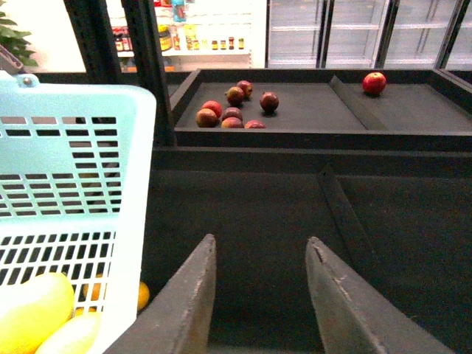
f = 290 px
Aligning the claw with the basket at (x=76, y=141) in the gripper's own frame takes 7.8 inches left and 2.5 inches down.
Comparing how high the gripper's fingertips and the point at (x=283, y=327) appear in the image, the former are higher.
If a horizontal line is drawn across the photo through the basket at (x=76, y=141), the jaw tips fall below it.
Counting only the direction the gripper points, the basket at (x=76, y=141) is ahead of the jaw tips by 9.6 inches.
